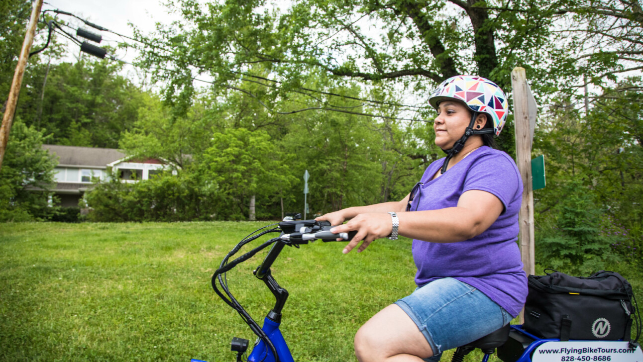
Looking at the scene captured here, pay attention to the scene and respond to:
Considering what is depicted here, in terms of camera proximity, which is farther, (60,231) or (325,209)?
(325,209)

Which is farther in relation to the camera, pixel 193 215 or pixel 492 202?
pixel 193 215

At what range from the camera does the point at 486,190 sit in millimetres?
1528

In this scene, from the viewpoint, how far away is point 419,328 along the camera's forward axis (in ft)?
5.03

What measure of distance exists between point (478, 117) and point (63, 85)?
194 ft

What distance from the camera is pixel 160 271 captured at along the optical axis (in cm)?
755

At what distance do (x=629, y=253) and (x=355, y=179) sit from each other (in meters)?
20.9

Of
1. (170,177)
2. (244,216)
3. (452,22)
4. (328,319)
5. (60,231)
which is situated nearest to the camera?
(328,319)

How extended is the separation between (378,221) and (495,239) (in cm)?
61

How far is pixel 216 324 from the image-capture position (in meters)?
4.82

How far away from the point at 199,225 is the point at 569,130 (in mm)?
13188

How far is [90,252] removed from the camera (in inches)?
367

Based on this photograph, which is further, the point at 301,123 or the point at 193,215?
the point at 301,123

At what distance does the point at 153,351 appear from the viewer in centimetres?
404

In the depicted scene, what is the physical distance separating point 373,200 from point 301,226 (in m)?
30.4

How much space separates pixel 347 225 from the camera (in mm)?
1388

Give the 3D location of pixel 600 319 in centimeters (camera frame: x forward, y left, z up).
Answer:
(189, -131, -65)

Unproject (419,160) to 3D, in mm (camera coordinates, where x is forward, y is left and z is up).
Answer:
(16766, -4081, 841)

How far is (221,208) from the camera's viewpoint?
81.8 feet

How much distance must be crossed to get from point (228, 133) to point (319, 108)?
1182 centimetres

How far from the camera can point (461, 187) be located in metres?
1.73

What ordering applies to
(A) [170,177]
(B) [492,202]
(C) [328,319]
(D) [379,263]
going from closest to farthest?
1. (B) [492,202]
2. (C) [328,319]
3. (D) [379,263]
4. (A) [170,177]

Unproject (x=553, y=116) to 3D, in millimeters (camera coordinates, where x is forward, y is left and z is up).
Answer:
(11609, -6695, 1877)
